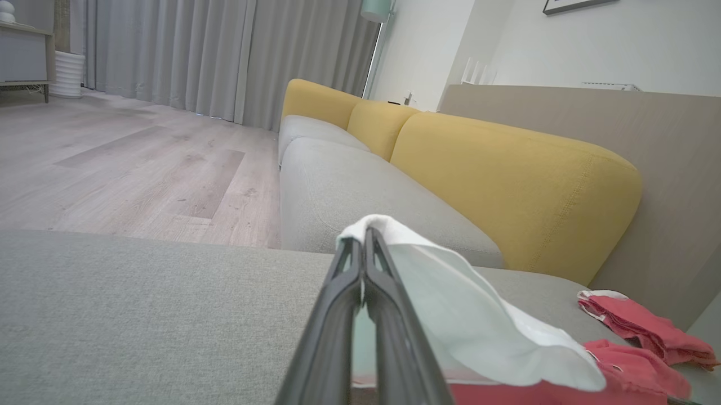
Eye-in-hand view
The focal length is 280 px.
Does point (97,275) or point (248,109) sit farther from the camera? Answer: Point (248,109)
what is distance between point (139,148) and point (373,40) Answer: 2.8 meters
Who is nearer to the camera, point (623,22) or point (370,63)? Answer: Point (623,22)
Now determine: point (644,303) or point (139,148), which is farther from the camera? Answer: Point (139,148)
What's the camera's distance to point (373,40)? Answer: 3.3 meters
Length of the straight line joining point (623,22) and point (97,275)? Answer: 1.8 meters
